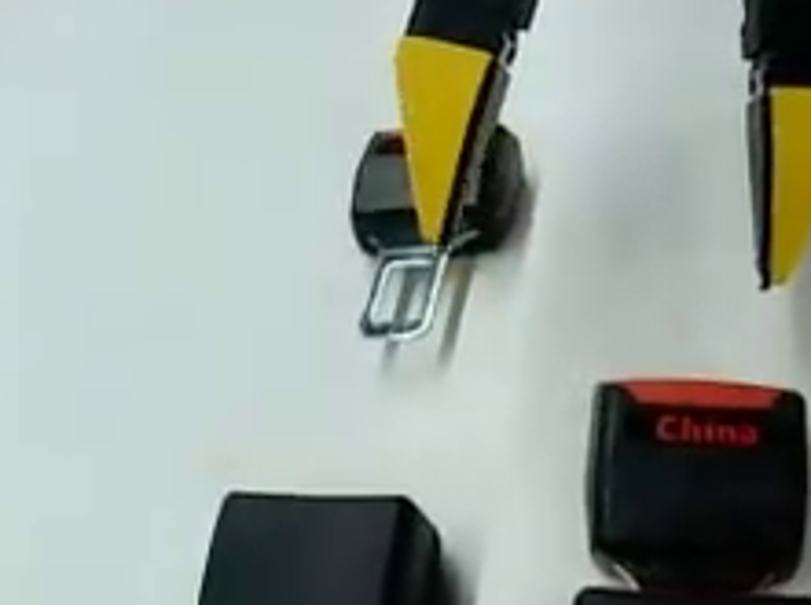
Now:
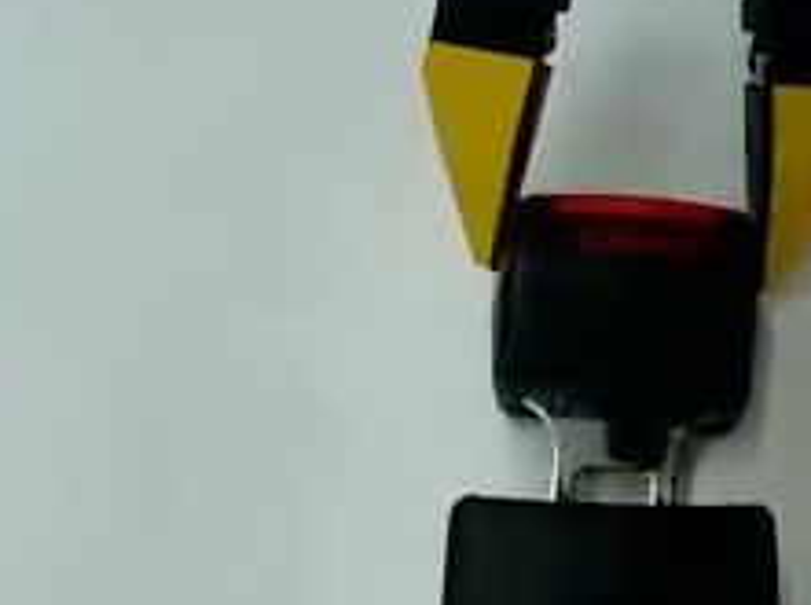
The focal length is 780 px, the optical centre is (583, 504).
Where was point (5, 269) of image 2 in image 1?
[10, 323]
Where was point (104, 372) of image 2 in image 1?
[68, 396]
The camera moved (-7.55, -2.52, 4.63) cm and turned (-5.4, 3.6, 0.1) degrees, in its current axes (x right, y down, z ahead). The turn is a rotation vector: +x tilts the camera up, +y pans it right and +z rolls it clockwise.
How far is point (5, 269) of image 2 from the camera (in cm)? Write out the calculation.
In image 1: (10, 323)
Lens distortion: too large to triangulate
Estimated depth ≈ 18.1 cm
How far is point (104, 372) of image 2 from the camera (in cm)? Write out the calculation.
In image 1: (68, 396)
Lens distortion: too large to triangulate
Estimated depth ≈ 16.6 cm
